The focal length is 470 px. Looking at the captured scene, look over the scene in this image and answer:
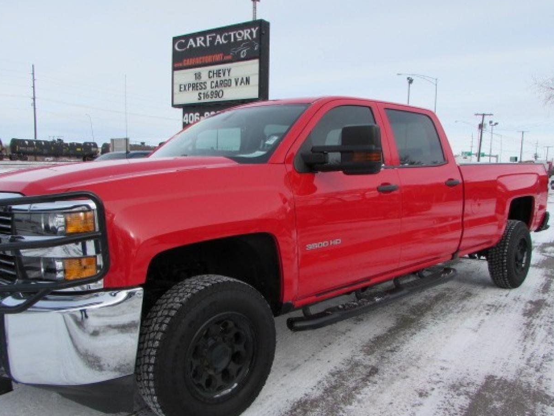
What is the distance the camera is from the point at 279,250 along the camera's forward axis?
279cm

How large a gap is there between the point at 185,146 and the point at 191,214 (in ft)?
4.48

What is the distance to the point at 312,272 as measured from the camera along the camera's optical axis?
302 cm

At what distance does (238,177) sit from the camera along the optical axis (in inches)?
104

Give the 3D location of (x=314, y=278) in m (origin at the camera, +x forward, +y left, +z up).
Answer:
(3.06, -0.24, -0.46)

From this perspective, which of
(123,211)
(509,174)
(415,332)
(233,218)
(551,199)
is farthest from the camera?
(551,199)

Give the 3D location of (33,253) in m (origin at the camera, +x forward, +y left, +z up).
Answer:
(2.05, 1.09, -0.20)

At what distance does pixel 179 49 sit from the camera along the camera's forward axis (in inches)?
528

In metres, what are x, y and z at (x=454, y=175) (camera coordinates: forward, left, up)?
(4.46, -1.68, 0.31)

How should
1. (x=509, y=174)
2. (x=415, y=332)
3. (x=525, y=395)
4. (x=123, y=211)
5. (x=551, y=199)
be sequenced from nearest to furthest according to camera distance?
1. (x=123, y=211)
2. (x=525, y=395)
3. (x=415, y=332)
4. (x=509, y=174)
5. (x=551, y=199)

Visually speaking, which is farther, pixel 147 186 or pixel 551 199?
pixel 551 199

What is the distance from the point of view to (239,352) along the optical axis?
2.60 metres

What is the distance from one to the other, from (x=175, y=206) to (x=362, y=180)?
156 cm

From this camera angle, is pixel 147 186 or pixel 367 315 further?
pixel 367 315

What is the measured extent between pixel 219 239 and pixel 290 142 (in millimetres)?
810

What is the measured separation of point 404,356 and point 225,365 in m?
1.64

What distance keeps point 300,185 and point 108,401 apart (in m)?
1.60

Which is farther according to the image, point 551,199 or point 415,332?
point 551,199

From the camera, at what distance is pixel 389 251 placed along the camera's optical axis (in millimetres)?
3637

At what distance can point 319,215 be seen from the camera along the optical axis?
118 inches

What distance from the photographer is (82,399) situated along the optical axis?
219 cm

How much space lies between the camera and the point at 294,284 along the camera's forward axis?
292cm

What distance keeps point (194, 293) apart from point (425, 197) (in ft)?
7.88
